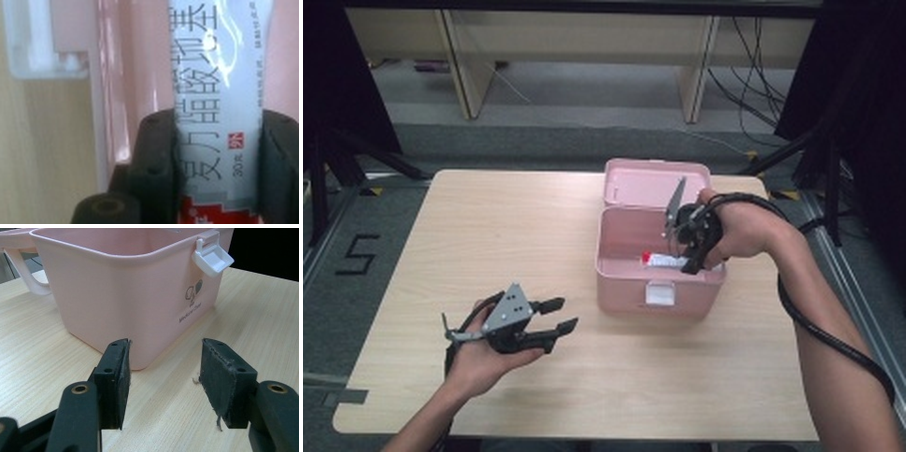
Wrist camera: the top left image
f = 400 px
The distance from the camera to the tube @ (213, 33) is 8.0 cm.
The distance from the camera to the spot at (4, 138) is 23.6 cm.
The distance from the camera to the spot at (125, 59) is 22.8 cm.
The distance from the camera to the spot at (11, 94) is 23.1 cm.
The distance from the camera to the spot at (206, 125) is 8.4 cm.
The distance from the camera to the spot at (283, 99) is 23.2 cm.
